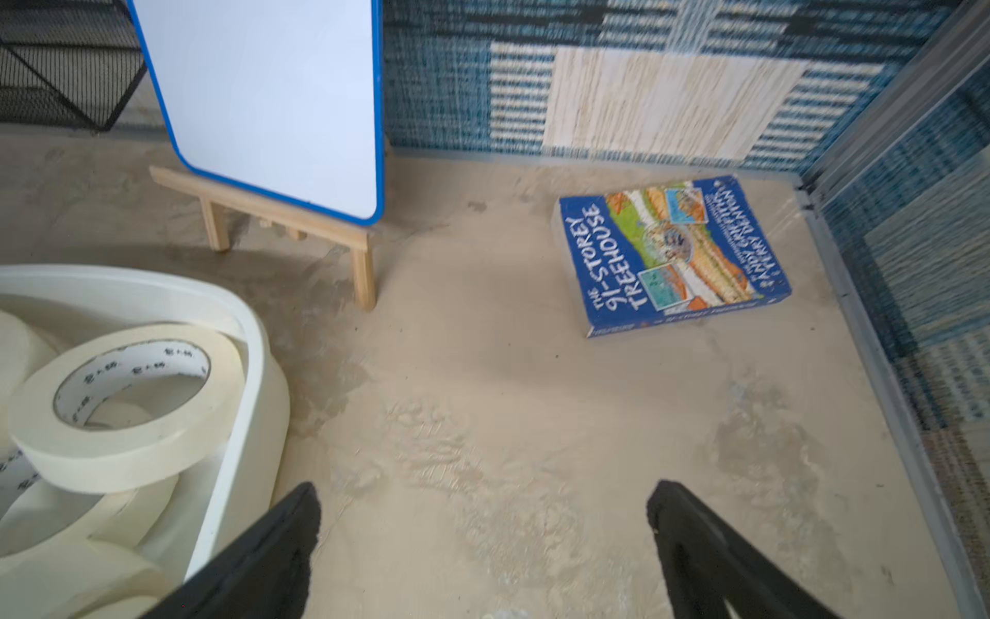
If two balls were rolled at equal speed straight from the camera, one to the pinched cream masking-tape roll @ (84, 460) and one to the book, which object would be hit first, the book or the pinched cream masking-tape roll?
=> the pinched cream masking-tape roll
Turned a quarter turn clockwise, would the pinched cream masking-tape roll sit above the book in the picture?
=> yes
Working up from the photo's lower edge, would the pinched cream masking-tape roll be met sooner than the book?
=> yes
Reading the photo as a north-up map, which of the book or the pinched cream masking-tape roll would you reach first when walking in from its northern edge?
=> the book
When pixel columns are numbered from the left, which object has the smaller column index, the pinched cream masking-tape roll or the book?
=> the pinched cream masking-tape roll
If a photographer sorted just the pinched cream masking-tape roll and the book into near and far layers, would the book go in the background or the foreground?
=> the background
